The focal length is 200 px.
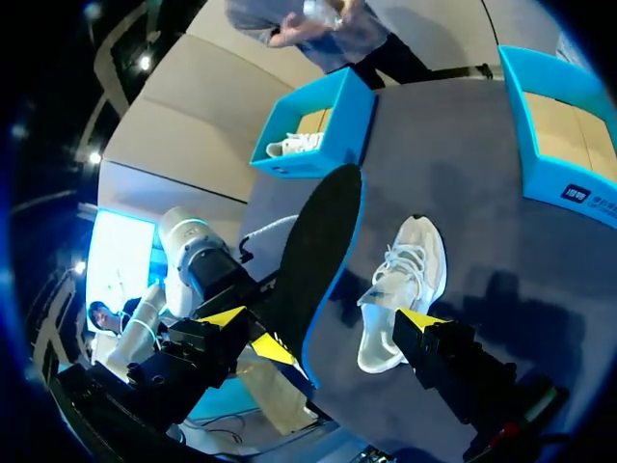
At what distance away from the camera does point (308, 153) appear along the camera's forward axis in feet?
1.432

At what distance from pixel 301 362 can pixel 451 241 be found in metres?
0.330

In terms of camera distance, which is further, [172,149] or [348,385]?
[172,149]

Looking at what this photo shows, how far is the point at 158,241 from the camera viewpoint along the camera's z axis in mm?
1480

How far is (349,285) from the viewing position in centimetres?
46.2

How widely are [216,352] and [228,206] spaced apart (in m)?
1.921

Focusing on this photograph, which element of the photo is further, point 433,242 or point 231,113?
point 231,113

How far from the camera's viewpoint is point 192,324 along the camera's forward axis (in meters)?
0.074

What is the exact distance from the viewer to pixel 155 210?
4.458 ft

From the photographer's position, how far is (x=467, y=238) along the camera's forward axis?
0.303 meters

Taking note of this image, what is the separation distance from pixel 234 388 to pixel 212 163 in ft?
8.784

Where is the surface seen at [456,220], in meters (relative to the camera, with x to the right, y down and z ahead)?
(0.254, -0.032, 0.322)

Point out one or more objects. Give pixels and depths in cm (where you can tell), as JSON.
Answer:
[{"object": "insole", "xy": [318, 246]}, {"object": "shoe", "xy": [405, 280], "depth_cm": 27.5}]

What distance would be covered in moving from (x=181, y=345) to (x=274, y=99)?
7.925 ft

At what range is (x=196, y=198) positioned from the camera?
1526mm

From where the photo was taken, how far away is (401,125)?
1.428 feet

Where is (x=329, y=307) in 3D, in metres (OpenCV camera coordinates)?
(0.018, 0.175, 0.489)

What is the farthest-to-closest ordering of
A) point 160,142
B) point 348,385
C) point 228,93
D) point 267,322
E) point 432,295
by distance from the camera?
point 228,93, point 160,142, point 348,385, point 432,295, point 267,322
